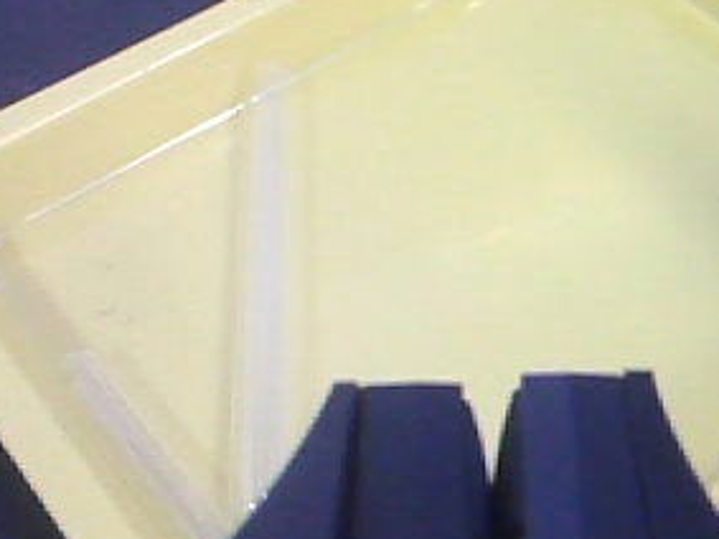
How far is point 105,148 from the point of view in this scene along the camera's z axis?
0.441 metres

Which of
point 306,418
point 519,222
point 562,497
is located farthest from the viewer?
point 519,222

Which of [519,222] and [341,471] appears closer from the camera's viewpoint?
[341,471]

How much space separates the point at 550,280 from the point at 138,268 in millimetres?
136

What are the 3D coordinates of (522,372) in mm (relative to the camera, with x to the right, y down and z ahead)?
(50, 32, 385)

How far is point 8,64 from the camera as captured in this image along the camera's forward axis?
0.483 m

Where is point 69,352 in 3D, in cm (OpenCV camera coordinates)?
(-8.9, 2.5, 40.1)

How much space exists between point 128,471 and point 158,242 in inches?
3.48

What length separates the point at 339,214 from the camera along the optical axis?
0.430m

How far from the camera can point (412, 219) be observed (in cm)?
42.7

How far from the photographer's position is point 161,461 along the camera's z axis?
0.374 metres

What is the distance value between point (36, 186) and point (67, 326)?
0.054 metres

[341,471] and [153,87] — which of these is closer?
[341,471]

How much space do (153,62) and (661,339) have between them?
197 mm

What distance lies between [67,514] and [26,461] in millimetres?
21

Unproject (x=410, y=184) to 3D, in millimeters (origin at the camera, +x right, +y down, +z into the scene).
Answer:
(18, -30, 437)

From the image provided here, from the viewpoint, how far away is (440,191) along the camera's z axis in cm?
43.4

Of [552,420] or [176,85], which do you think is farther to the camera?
[176,85]

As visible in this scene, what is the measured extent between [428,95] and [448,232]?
6.5cm

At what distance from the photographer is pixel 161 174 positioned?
44.5cm

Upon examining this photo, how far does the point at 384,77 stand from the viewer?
46.7cm

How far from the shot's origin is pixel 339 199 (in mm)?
434

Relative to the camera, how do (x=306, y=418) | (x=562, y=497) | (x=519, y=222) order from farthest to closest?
1. (x=519, y=222)
2. (x=306, y=418)
3. (x=562, y=497)
